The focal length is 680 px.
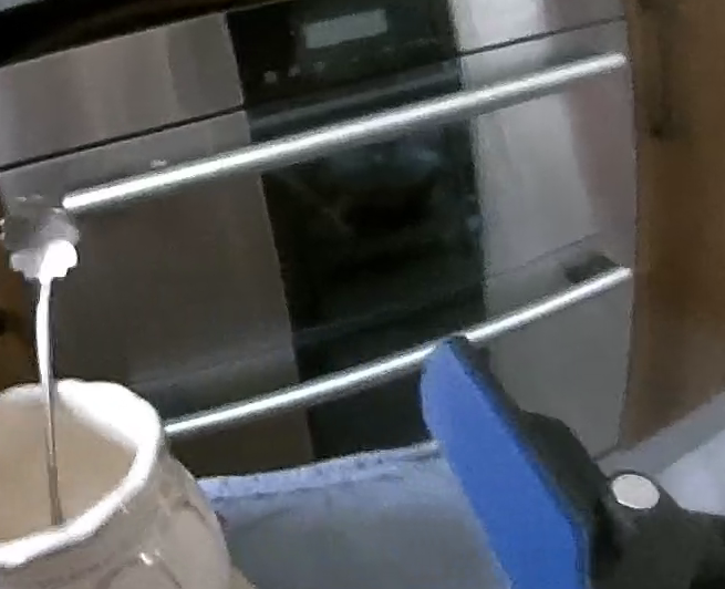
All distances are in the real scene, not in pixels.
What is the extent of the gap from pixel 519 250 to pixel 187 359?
32.8 centimetres

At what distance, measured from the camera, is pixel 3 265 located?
0.485m

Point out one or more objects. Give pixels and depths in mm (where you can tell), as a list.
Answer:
- cloth (386,566): 265 mm
- oven (342,189): 564 mm
- metal flower-topped utensil (45,333)

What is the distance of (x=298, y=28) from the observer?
502mm

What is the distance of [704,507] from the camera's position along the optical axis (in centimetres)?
86.3

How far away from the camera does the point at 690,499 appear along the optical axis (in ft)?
2.897

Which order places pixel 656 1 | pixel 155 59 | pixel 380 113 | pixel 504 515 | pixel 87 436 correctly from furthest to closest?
1. pixel 656 1
2. pixel 380 113
3. pixel 155 59
4. pixel 87 436
5. pixel 504 515

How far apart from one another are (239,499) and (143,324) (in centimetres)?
29.0

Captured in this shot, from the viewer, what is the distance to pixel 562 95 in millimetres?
609

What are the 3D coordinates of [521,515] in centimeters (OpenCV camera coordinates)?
(2.4, 3.1, 9.2)

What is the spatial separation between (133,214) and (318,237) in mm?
156

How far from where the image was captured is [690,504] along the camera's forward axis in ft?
2.875

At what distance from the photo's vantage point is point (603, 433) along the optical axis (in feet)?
2.688

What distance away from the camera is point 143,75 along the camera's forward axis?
18.62 inches

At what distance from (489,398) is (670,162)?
69.1cm

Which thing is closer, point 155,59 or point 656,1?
point 155,59

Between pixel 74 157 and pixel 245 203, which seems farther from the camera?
pixel 245 203

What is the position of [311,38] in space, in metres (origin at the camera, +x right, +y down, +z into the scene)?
(-0.035, -0.199, 0.509)
